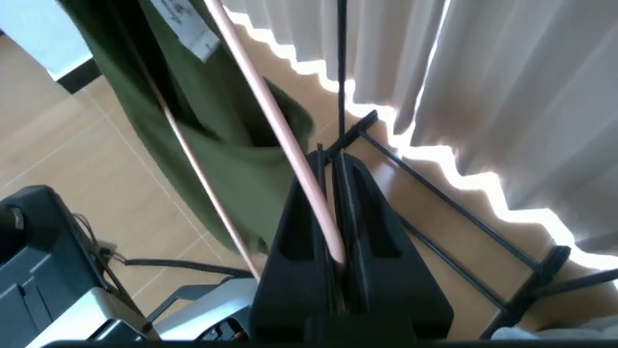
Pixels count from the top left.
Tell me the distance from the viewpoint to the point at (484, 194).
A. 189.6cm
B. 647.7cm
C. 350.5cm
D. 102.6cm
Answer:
D
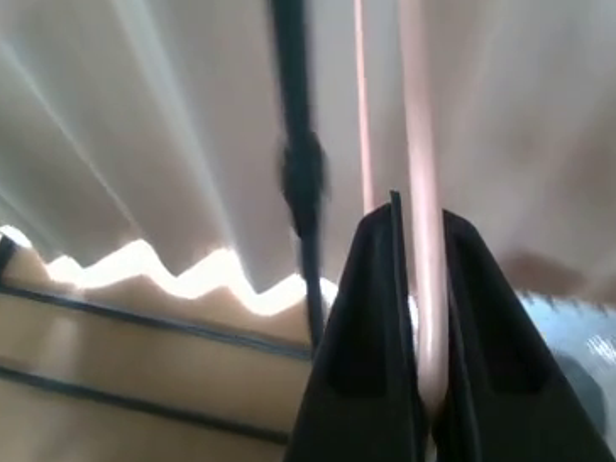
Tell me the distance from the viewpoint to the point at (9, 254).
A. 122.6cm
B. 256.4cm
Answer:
A
